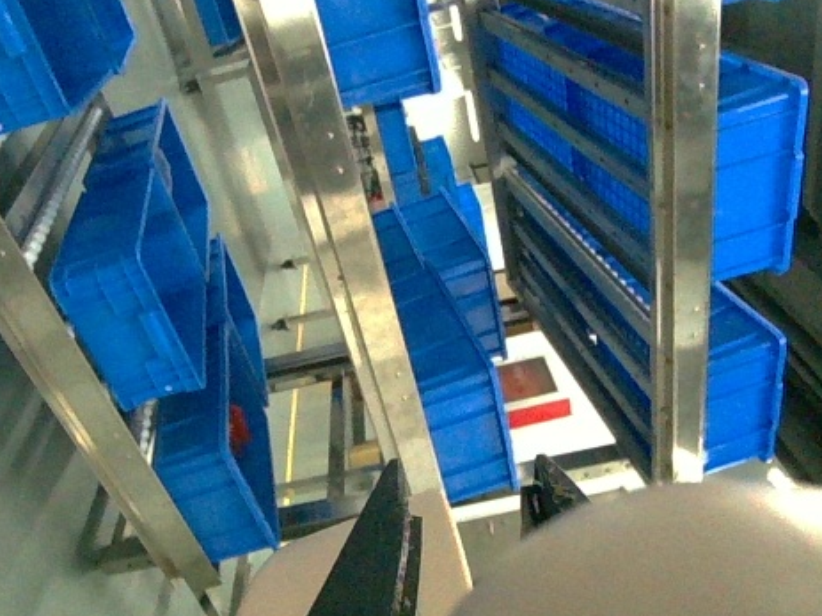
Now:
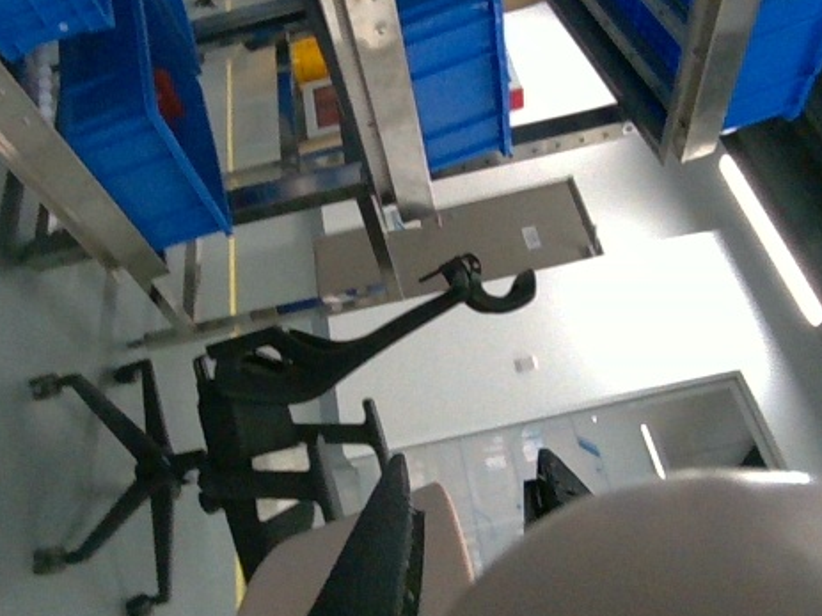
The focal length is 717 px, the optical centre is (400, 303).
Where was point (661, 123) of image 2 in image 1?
[649, 463]
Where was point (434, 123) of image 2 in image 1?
[449, 464]
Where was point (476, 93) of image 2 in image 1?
[484, 441]
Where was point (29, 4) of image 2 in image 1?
[145, 373]
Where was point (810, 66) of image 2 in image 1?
[768, 420]
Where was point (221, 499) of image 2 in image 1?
out of view
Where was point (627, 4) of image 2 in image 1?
[617, 362]
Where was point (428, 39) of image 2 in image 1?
[443, 402]
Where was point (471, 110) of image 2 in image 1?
[481, 454]
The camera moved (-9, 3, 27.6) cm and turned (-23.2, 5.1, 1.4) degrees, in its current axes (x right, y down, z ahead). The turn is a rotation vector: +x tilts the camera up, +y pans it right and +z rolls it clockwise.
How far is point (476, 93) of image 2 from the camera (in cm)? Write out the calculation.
In image 1: (484, 441)
Lens distortion: small
Corrected for the turn = (484, 441) rotated by (23.2, -5.1, -1.4) degrees = (419, 145)
Parallax in x = 419 - 476 = -57 px
Pixels from centre = 419 - 400 = 19 px
Depth = (focal length * move right - pixels from centre * move ahead) / parallax = (717 * (-9) - 19 * 27.6) / (-57) = (-6453 - 524.4) / (-57) = -6977.4 / (-57) = 122.4 cm
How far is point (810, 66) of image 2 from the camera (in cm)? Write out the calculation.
In image 1: (768, 420)
Lens distortion: small
Corrected for the turn = (768, 420) rotated by (23.2, -5.1, -1.4) degrees = (695, 118)
Parallax in x = 695 - 810 = -115 px
Pixels from centre = 695 - 400 = 295 px
Depth = (focal length * move right - pixels from centre * move ahead) / parallax = (717 * (-9) - 295 * 27.6) / (-115) = (-6453 - 8142) / (-115) = -14595 / (-115) = 126.9 cm
